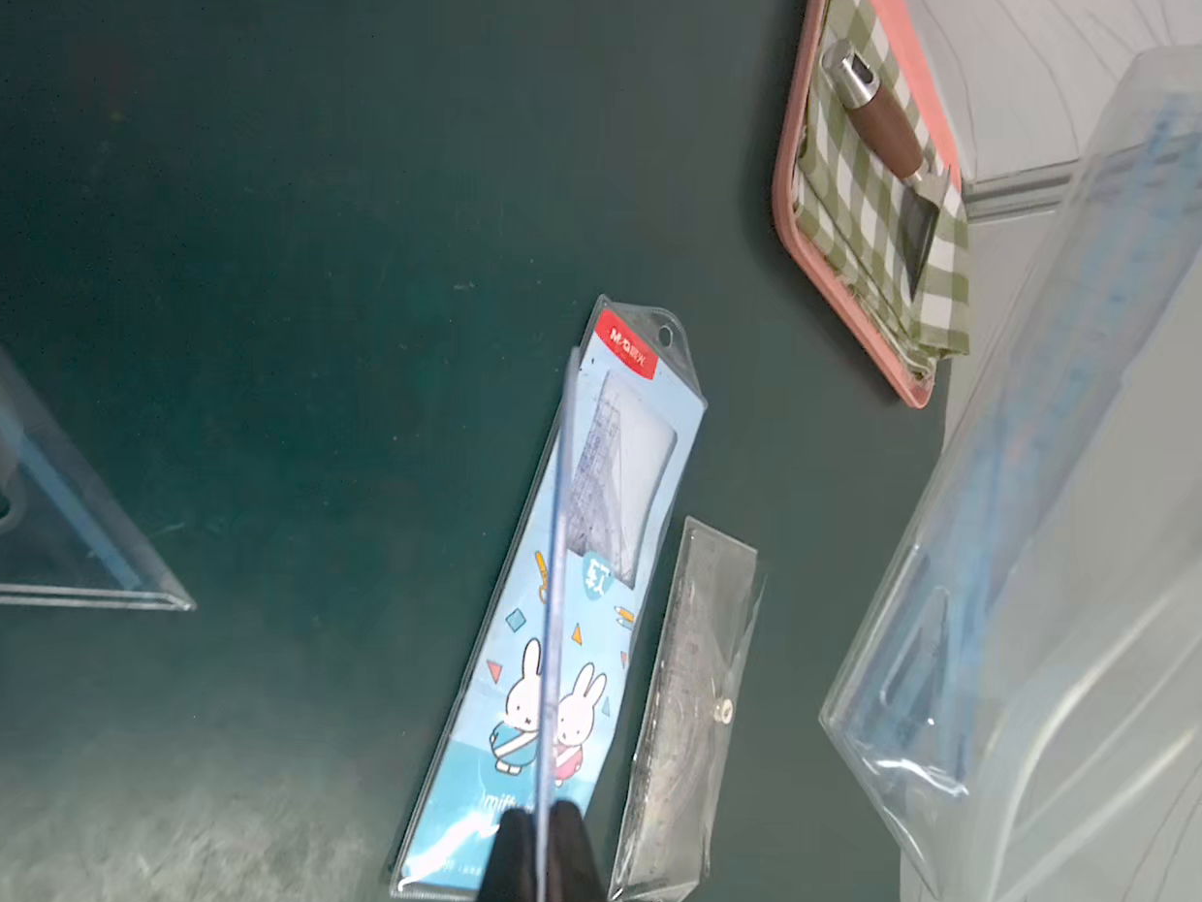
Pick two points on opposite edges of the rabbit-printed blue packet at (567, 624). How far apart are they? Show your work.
Actual size ≈ 24.0 cm
Edges: (469, 898), (677, 319)
Size in the image = sqrt((677 - 469)^2 + (898 - 319)^2) = 615 px
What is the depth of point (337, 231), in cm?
19.0
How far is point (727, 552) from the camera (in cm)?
35.5
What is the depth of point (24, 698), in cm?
14.5
